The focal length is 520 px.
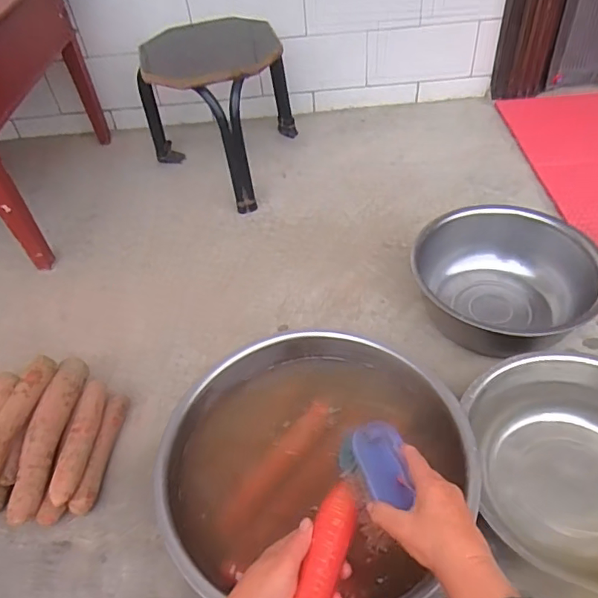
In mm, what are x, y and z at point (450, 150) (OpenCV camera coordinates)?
(360, -353, 1225)

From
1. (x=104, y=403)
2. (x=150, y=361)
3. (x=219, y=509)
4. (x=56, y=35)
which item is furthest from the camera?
(x=56, y=35)

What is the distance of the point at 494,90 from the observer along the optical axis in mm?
1351

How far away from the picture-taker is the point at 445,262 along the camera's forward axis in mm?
907

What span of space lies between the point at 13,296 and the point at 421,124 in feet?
3.392

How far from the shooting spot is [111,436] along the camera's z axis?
2.497 feet

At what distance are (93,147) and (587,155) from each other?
1.257m

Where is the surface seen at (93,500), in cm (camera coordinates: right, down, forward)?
(-27.8, 27.3, 69.8)

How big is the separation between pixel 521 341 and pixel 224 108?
0.704 meters

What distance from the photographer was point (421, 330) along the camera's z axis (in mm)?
873

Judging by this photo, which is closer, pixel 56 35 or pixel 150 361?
pixel 150 361

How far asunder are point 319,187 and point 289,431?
670 millimetres

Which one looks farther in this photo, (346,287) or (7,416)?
(346,287)

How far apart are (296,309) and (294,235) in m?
0.201

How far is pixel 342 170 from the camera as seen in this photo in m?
1.219

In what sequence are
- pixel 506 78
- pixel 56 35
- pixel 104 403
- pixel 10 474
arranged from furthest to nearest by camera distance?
pixel 506 78
pixel 56 35
pixel 104 403
pixel 10 474

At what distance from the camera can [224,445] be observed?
2.156 feet

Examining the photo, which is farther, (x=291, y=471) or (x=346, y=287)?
(x=346, y=287)

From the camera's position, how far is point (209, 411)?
0.681 meters

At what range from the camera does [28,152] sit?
4.619 feet

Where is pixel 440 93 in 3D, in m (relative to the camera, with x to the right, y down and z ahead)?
(0.379, -0.550, 1.379)

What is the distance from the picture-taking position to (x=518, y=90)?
4.329 ft

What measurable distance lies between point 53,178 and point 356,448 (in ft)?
3.662
